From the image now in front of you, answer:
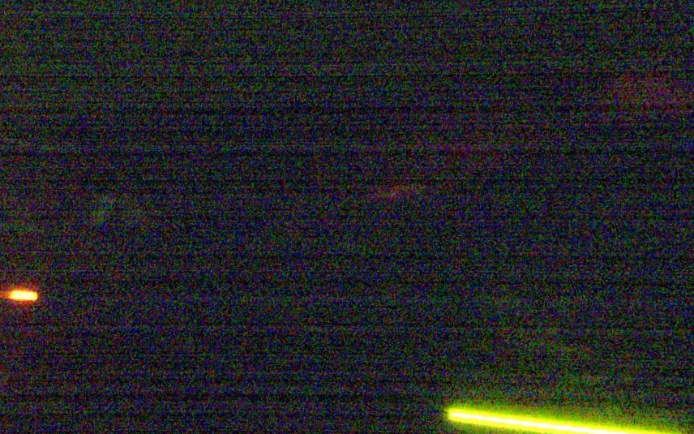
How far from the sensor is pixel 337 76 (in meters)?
2.19

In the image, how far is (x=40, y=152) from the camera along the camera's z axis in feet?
8.80

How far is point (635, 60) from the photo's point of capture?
192 cm

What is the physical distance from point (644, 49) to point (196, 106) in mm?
1181

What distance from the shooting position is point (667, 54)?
1893 millimetres

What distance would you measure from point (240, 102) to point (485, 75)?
680 mm

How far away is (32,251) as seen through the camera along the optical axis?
274 cm

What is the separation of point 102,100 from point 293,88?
74cm

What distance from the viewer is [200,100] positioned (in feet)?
7.83

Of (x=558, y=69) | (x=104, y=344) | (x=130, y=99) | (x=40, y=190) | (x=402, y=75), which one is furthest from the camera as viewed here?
(x=104, y=344)

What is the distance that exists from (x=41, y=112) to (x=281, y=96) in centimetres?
99

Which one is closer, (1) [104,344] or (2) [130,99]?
(2) [130,99]

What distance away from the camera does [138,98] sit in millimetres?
2491

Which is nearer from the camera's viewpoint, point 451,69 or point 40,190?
point 451,69

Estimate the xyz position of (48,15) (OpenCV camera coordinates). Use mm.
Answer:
(-1050, -689, 2665)

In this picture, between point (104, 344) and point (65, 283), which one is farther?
point (104, 344)

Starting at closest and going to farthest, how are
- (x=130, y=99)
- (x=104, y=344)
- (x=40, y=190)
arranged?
(x=130, y=99), (x=40, y=190), (x=104, y=344)

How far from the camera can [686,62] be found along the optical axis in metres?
1.88

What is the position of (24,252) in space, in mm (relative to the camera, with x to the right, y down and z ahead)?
(-1176, 126, 2756)

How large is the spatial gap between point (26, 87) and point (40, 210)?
1.44 ft

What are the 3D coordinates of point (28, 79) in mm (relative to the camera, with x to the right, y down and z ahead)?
(-1128, -474, 2677)

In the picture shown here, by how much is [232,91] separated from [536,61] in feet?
2.71

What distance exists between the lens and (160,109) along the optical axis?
2438mm
